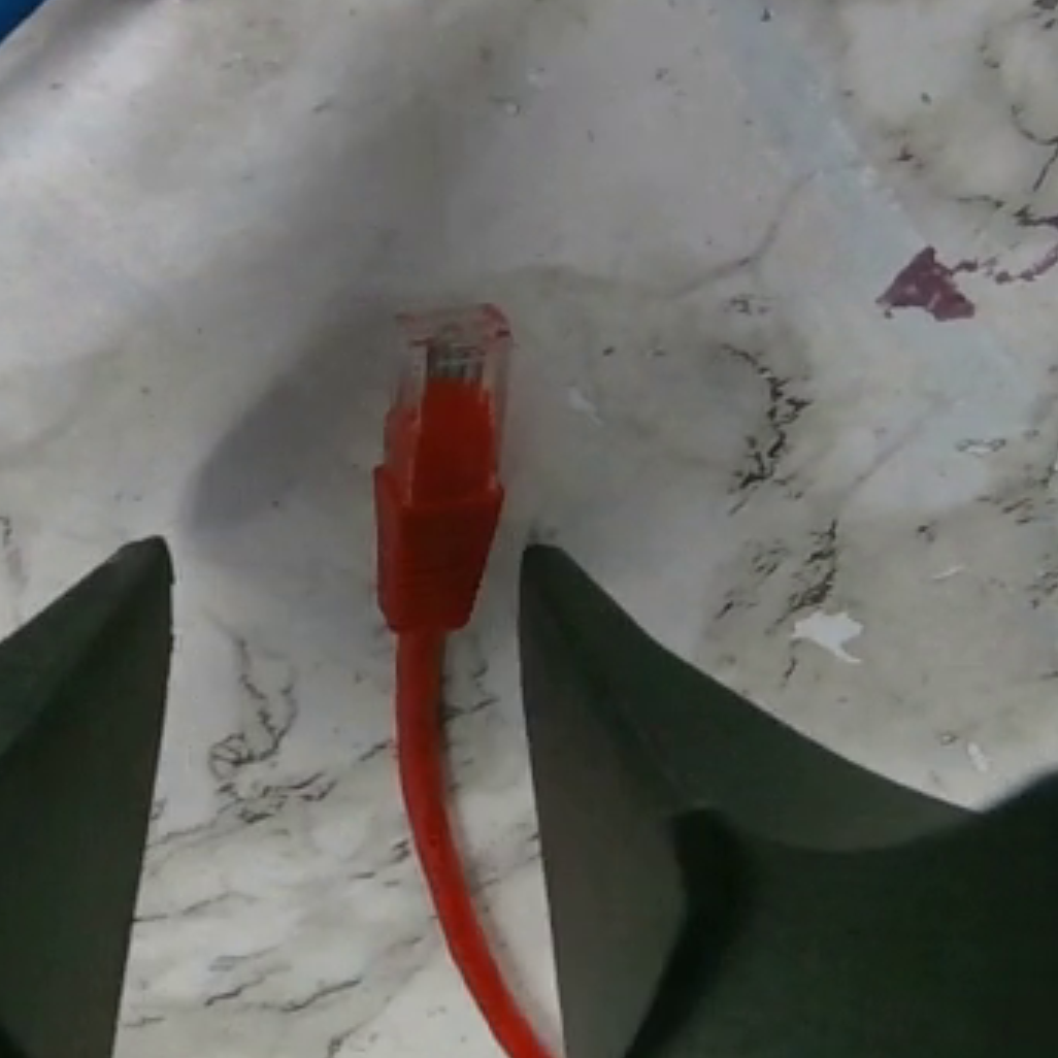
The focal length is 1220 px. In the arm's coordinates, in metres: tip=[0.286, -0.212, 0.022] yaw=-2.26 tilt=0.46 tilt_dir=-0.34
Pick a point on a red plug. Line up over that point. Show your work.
Red plug: pixel (440, 496)
Spot straight below the gripper: (357, 539)
Error right in the image ≈ 0.012 m
Error up in the image ≈ 0.012 m
Image right, in the arm's axes = (cos(yaw), sin(yaw)) = (cos(-2.26), sin(-2.26)) = (-0.636, -0.772)
Image up, in the arm's axes = (-sin(yaw), cos(yaw)) = (0.772, -0.636)
Move = error right * image right + error up * image up = 0.012 * (-0.636, -0.772) + 0.012 * (0.772, -0.636) = (0.002, -0.017) m
Target = tip + move = (0.286, -0.212) + (0.002, -0.017) = (0.288, -0.229) m
Length of the move = sqrt(0.002^2 + (-0.017)^2) = 0.017 m
Lined up to begin with (within 0.02 m)? 0.017 < 0.02, so yes
